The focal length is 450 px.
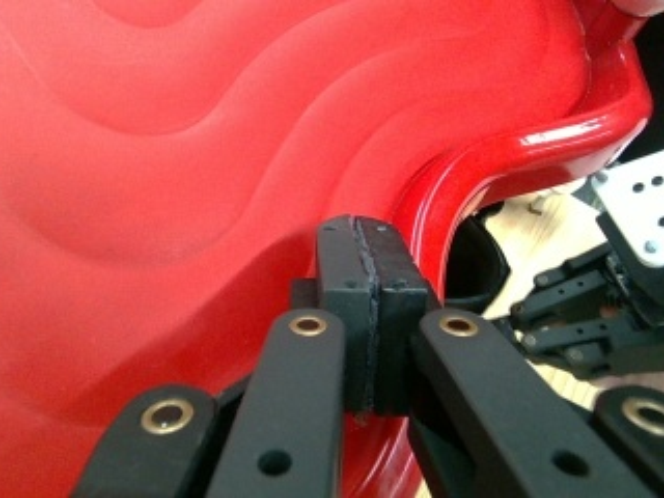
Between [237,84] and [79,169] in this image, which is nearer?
[79,169]

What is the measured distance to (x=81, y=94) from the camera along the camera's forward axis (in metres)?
0.10

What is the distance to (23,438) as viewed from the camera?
8.7 centimetres

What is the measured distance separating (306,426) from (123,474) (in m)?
0.02

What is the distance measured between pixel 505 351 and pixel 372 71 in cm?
9.9

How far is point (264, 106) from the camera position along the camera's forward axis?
0.12m

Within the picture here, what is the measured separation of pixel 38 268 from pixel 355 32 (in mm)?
107

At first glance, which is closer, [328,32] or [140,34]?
[140,34]

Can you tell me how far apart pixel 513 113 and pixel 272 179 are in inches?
3.80

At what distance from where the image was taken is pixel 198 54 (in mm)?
111

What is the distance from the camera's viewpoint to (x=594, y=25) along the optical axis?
0.614 feet

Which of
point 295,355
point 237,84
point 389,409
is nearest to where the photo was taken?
point 295,355

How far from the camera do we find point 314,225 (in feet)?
0.37

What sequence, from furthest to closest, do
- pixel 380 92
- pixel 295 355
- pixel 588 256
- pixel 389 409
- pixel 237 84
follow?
pixel 588 256 > pixel 380 92 > pixel 237 84 > pixel 389 409 > pixel 295 355

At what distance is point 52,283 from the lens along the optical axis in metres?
0.09

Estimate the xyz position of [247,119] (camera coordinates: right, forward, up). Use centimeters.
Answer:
(-2.2, 11.6, 3.4)

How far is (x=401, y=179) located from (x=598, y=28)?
0.405 ft

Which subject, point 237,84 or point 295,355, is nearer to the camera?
point 295,355

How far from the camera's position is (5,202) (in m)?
0.09

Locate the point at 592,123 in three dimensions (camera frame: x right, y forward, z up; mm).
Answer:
(86, 152, 41)

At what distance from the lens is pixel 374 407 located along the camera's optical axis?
8.7 cm

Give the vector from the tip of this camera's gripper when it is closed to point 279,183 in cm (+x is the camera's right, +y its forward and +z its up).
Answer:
(-1.8, 0.6, 1.9)

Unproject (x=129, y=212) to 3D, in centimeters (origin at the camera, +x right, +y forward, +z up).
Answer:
(-4.6, 9.9, 0.8)

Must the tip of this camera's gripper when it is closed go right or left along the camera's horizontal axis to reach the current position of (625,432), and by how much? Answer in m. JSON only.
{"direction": "right", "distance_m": 0.030}

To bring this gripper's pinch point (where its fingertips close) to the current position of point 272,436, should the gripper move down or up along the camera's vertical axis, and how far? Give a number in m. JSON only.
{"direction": "down", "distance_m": 0.020}

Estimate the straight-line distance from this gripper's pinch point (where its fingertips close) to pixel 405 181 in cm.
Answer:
3.5

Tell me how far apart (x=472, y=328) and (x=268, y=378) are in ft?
0.11
